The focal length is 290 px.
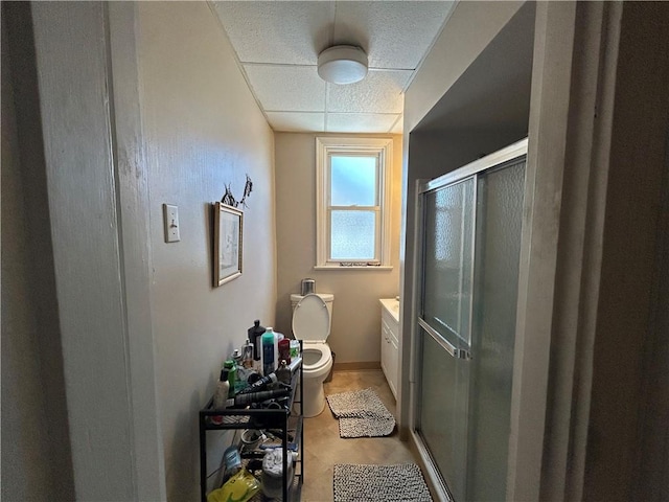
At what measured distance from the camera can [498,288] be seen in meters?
1.06

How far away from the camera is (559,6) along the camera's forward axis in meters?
0.38

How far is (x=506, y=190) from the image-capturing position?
3.36 feet

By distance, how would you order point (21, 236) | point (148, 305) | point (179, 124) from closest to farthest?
point (21, 236)
point (148, 305)
point (179, 124)

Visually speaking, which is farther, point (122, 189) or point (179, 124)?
point (179, 124)

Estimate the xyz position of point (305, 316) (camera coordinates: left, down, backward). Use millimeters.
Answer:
(253, 576, -2512)

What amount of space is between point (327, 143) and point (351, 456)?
2.46 m

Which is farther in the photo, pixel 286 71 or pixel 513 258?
pixel 286 71

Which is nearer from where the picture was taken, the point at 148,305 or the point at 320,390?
the point at 148,305

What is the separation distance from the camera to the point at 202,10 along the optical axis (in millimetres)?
1082

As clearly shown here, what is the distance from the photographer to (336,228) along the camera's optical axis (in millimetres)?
2820

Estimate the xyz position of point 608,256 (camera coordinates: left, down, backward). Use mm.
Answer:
(-329, 7, -342)

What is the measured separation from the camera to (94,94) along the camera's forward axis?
1.17ft

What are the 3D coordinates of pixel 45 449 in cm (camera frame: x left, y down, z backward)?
(35, 24, -34)

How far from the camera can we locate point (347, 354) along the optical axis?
2803 mm

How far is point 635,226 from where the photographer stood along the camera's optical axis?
0.34 metres

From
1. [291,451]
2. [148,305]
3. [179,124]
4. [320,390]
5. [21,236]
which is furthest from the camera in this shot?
[320,390]

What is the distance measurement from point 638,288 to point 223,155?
4.69 ft

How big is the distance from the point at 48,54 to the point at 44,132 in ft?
0.28

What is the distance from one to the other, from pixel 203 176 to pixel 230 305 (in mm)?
655

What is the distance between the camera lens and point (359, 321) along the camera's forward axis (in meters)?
2.79

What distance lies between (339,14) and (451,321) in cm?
148

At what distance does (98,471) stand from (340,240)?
99.2 inches
